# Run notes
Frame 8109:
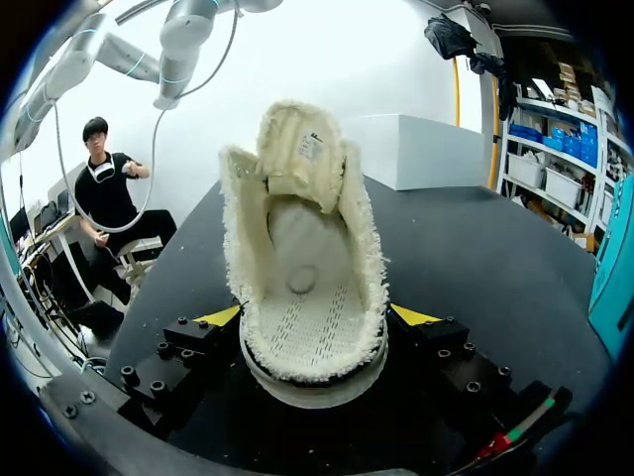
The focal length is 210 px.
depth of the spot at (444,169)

365 mm.

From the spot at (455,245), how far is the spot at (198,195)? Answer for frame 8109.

1706 mm.

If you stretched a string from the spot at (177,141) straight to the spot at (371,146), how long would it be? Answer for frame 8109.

1504 mm.

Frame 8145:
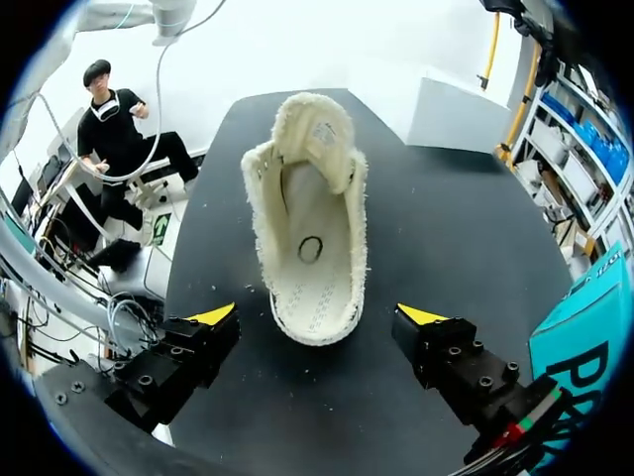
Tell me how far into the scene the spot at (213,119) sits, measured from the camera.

1319 mm.

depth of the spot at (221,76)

1038 mm.

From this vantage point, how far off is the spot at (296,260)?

195 mm.

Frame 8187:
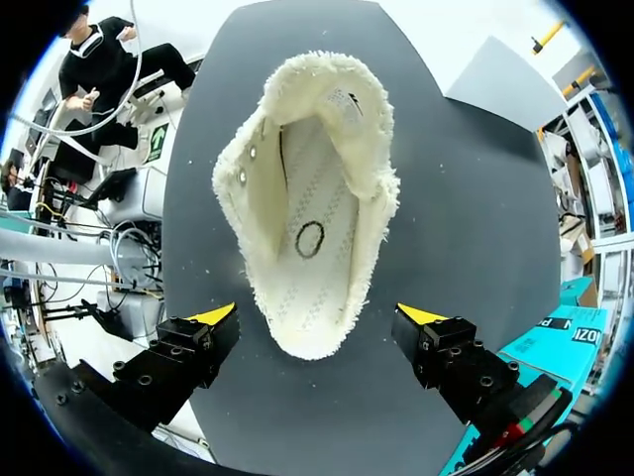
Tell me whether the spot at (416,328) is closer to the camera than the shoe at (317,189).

Yes.

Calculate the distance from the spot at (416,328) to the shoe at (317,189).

139 mm.

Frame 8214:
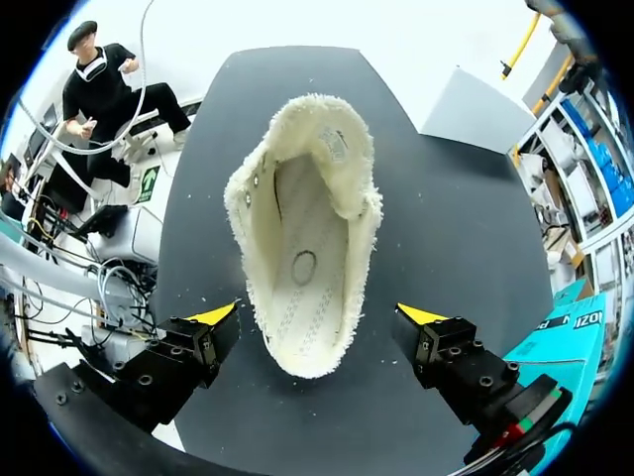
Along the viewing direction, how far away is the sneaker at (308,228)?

203 mm.

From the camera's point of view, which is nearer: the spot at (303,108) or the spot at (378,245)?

The spot at (303,108).

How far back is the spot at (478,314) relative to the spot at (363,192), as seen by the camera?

75 mm.

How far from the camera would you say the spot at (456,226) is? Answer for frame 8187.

194 mm.

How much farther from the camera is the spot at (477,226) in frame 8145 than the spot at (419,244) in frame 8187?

40 mm.

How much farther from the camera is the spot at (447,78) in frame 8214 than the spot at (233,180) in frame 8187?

90 mm.

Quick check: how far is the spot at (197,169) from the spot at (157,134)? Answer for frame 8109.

481 mm.

